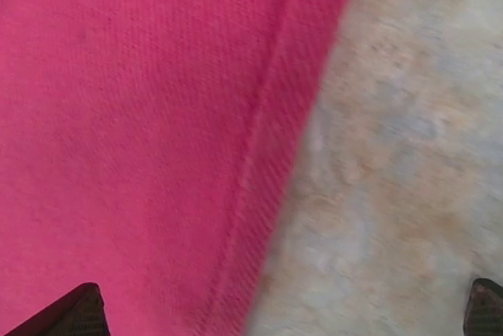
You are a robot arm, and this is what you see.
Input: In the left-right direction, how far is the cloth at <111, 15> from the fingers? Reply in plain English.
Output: I'd say 36 mm left.
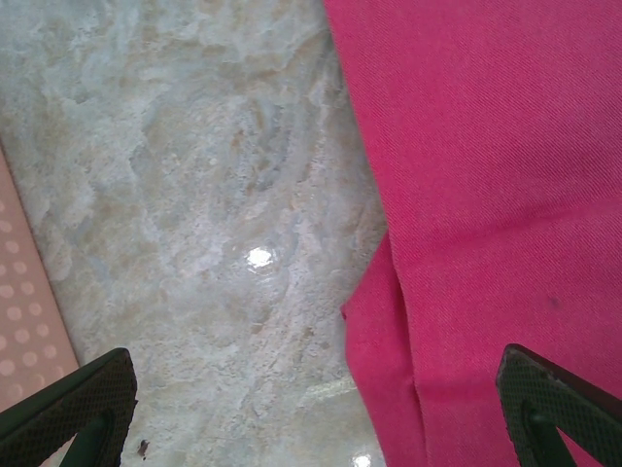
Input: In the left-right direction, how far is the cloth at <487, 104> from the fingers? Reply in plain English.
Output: I'd say 94 mm right.
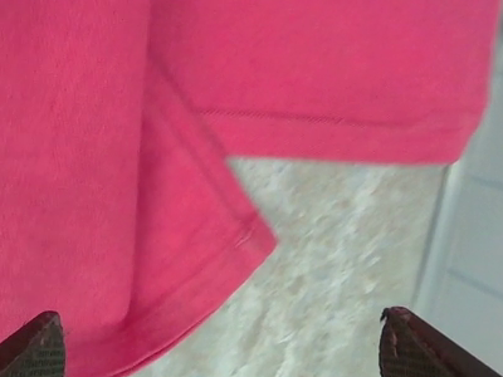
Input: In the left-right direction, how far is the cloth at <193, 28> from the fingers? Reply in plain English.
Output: I'd say 12 mm left.
